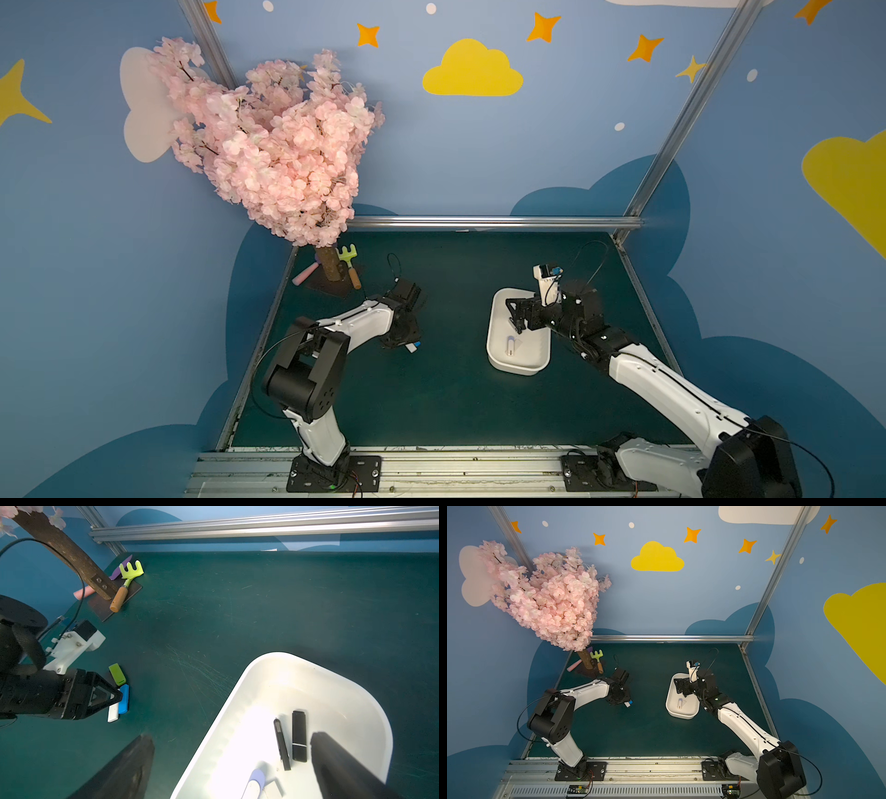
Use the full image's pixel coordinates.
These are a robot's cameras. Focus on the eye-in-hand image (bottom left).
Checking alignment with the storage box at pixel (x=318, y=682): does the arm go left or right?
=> right
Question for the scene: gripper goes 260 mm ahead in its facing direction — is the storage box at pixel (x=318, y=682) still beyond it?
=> no
